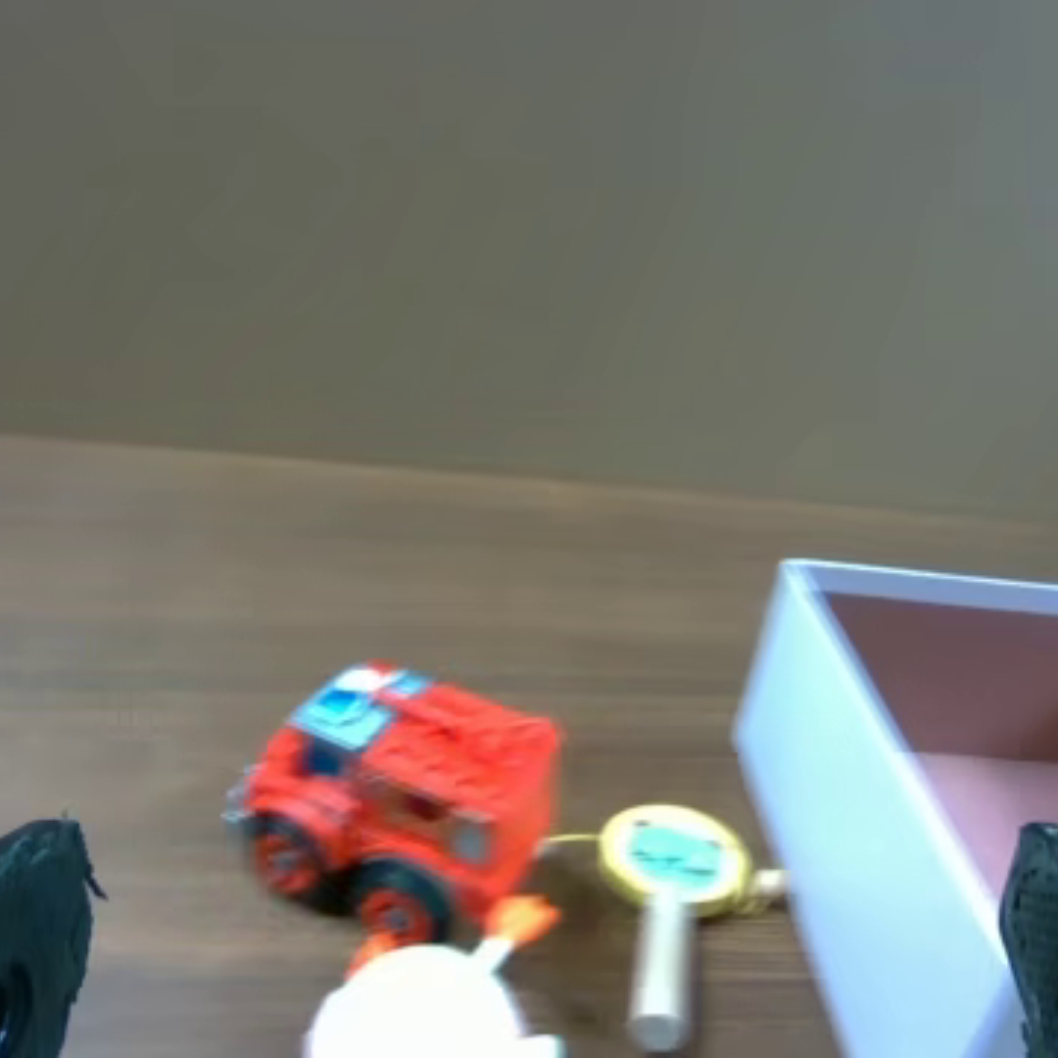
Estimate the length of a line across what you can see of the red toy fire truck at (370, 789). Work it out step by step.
True span ≈ 9.5 cm
Edge pixels: (267, 747), (534, 856)
Span in pixels = √((534 - 267)² + (856 - 747)²) = 288 px
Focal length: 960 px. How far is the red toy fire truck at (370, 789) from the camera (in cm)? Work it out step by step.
Distance = focal length × true span / span in pixels = 960 × 9.5 / 288 = 31.7 cm
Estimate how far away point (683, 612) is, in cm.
51.2
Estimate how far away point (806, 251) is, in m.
0.582
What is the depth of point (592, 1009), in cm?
29.3
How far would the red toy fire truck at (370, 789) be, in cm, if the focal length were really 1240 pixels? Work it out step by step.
Distance = focal length × true span / span in pixels = 1240 × 9.5 / 288 = 40.9 cm
